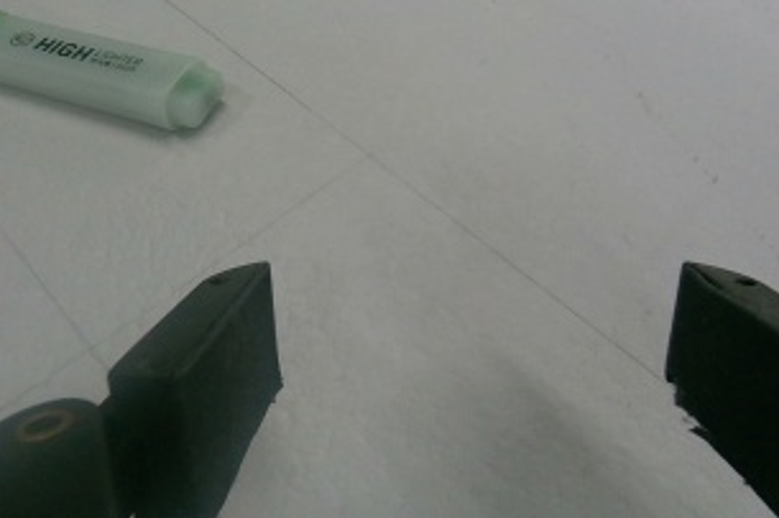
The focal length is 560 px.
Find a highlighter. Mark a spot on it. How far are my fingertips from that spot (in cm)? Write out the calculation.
Where the fingertips would meet: at (467, 297), depth: about 11.2 cm
Highlighter: at (151, 85), depth: about 16.4 cm
Forward = object depth - fingertip depth = 16.4 - 11.2 = 5.2 cm
Right of the fingertips: about -8.9 cm
Down from the fingertips: about -6.0 cm
Straight-line distance = sqrt(forward^2 + right^2 + down^2) = sqrt(5.2^2 + (-8.9)^2 + (-6.0)^2) = 11.9 cm
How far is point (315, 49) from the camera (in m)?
0.200
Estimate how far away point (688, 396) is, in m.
0.092
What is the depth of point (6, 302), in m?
0.140
